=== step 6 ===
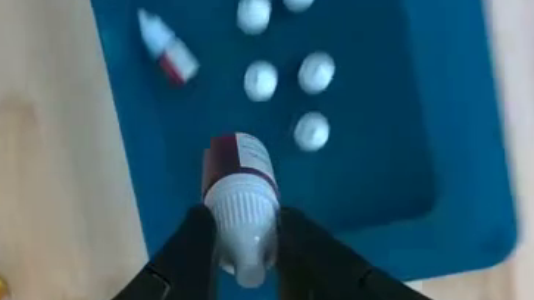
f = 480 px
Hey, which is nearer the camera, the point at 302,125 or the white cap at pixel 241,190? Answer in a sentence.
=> Depth-wise, of the point at 302,125 and the white cap at pixel 241,190, the nearer is the white cap at pixel 241,190.
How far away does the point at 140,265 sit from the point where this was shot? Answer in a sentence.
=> The range from the camera to the point at 140,265 is 30.5 cm.
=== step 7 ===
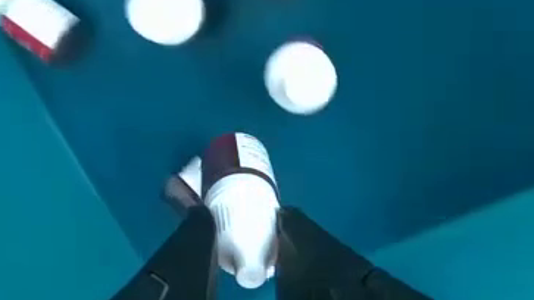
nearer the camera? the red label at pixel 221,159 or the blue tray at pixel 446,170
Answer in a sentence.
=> Of the red label at pixel 221,159 and the blue tray at pixel 446,170, the one in front from the camera's view is the red label.
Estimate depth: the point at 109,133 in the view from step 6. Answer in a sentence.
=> The point at 109,133 in the view from step 6 appears at a camera distance of 29.4 cm.
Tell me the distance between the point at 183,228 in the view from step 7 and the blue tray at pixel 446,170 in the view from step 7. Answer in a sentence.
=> As the crow flies, the point at 183,228 in the view from step 7 to the blue tray at pixel 446,170 in the view from step 7 is 10.5 cm.
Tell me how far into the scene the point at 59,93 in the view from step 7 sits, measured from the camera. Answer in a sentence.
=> The depth of the point at 59,93 in the view from step 7 is 16.7 cm.
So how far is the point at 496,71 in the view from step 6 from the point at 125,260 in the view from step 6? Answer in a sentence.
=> The direct distance between the point at 496,71 in the view from step 6 and the point at 125,260 in the view from step 6 works out to 25.9 cm.
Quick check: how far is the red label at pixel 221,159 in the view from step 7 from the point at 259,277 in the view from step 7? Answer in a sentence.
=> In the real scene, the red label at pixel 221,159 in the view from step 7 and the point at 259,277 in the view from step 7 are separated by 3.2 cm, point to point.
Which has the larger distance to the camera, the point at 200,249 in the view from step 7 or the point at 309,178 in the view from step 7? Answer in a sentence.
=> When the point at 200,249 in the view from step 7 and the point at 309,178 in the view from step 7 are compared by camera distance, the farther is the point at 309,178 in the view from step 7.
